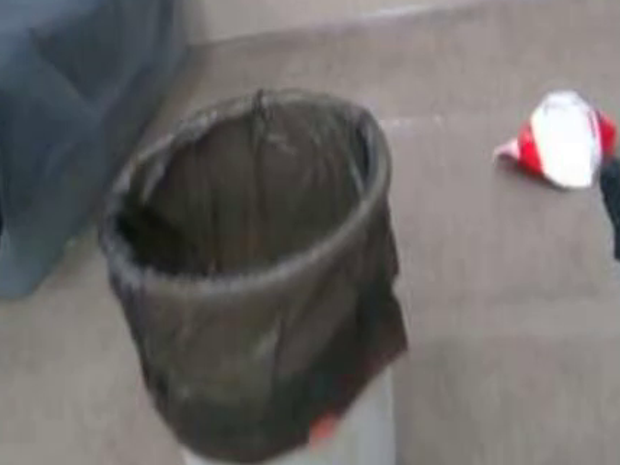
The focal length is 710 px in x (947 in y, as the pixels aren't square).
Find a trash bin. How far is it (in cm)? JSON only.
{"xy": [247, 238], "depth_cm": 64.5}
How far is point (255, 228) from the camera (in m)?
0.643
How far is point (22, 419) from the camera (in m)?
0.815
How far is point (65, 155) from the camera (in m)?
1.003
